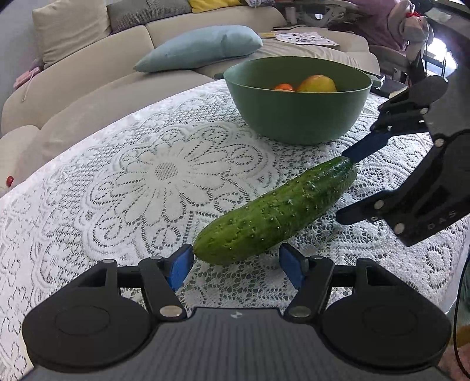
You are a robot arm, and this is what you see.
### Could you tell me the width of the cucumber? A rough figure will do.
3 cm

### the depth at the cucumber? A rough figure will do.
13 cm

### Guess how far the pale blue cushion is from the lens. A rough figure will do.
60 cm

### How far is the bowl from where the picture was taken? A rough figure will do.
21 cm

